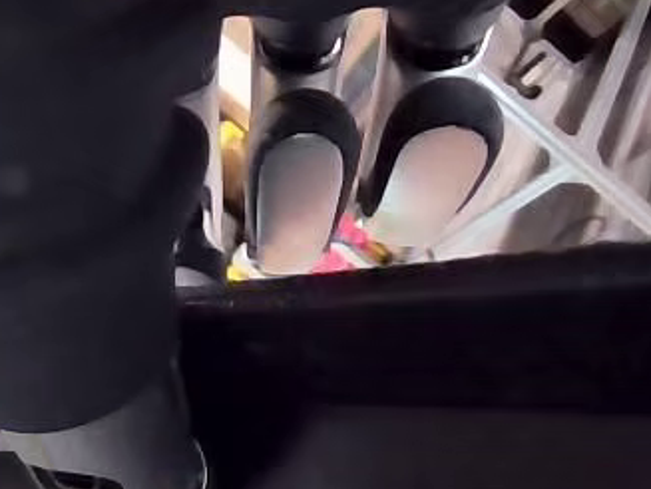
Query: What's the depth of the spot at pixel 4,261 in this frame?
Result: Roughly 59 mm.
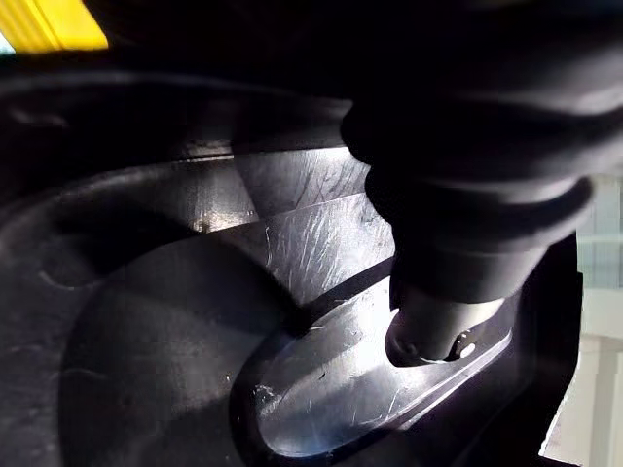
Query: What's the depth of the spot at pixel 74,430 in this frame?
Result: Roughly 110 mm.
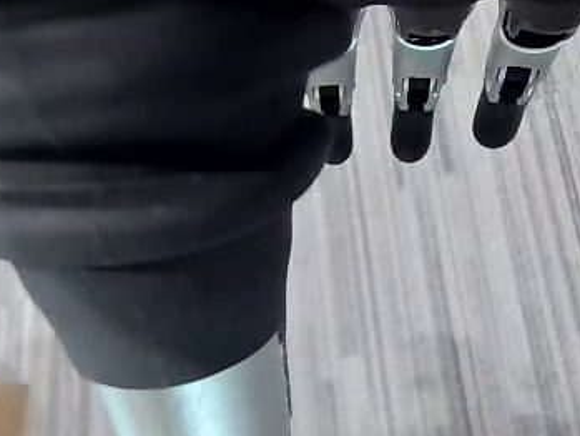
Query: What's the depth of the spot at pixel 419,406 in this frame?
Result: Roughly 625 mm.
